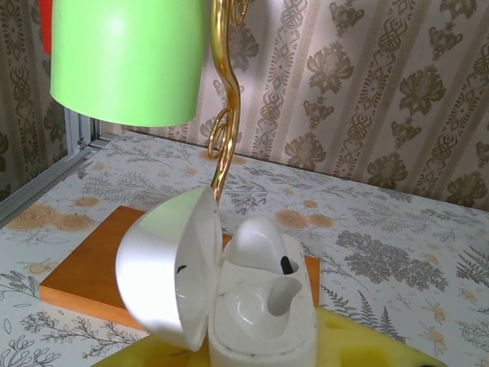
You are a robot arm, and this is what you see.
**Question:** Where the white charging case located at <188, 290> currently is, that's where the lid located at <169, 255> should go; what's the move in the camera's left/right, up/down and forward/back directions? Use meters. Use signs: + is left and down and forward. Answer in JSON.
**Answer:** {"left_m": -0.002, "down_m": 0.007, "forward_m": 0.005}

**Question:** Is the lid wider than 0.009 metres in width? Answer in JSON.
**Answer:** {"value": true}

